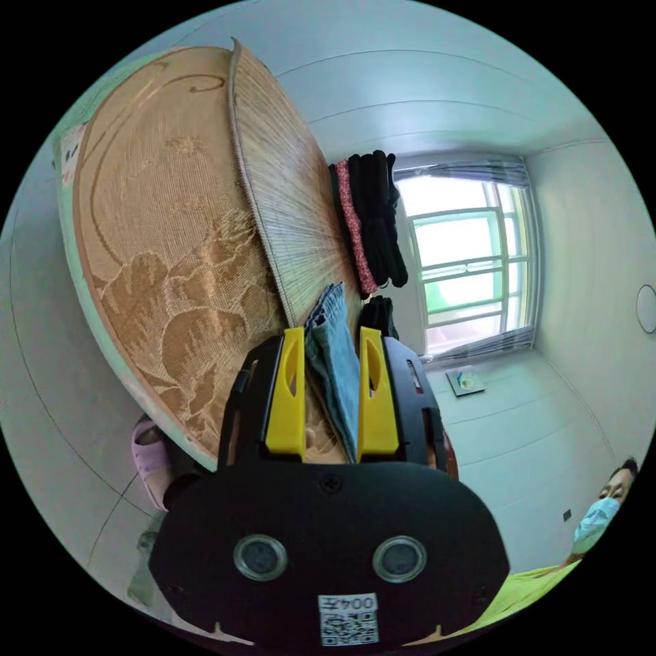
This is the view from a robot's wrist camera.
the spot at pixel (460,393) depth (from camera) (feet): 9
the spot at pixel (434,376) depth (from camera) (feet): 11
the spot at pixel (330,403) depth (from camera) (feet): 1
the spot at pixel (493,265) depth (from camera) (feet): 9
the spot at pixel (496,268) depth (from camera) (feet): 9
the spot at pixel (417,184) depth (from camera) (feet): 8
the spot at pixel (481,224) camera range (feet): 8
